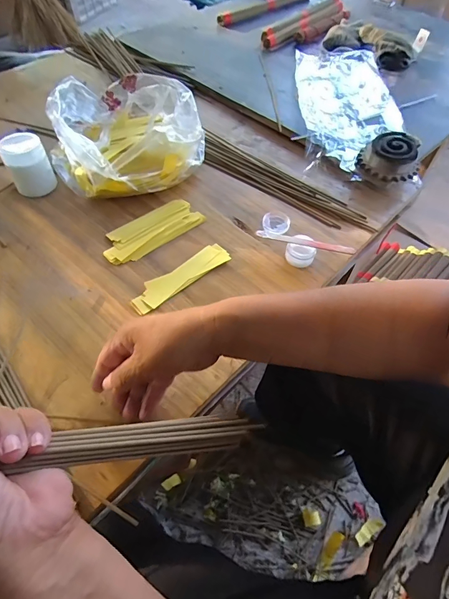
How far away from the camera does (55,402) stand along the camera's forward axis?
0.346 metres

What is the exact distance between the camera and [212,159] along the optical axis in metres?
0.567

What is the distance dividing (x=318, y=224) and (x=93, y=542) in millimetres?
436

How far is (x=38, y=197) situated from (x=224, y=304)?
0.377m

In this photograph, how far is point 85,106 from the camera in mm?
546

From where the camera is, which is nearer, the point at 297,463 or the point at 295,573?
the point at 295,573

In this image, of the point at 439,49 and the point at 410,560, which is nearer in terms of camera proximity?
the point at 410,560

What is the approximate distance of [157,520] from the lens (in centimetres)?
64.3

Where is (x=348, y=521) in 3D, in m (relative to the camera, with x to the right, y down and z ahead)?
(0.233, 0.416, 0.668)

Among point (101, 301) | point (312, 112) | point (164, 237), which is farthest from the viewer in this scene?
point (312, 112)

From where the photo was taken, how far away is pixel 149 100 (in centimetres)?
57.9

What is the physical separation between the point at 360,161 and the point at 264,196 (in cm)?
15.9

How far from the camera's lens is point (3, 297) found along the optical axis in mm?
412

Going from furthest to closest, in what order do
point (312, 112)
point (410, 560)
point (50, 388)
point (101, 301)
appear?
point (312, 112), point (101, 301), point (50, 388), point (410, 560)

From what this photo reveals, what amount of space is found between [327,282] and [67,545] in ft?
1.210

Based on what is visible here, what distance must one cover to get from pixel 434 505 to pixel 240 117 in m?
0.629

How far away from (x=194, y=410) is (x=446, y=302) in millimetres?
235

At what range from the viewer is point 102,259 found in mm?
451

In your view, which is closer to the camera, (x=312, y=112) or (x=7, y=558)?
(x=7, y=558)

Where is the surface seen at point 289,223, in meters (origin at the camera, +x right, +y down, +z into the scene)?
(0.089, -0.105, 0.490)

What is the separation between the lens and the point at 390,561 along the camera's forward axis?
22.6 cm

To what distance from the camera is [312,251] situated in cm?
44.3

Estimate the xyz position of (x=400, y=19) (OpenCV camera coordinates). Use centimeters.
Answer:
(43.3, -68.7, 87.7)
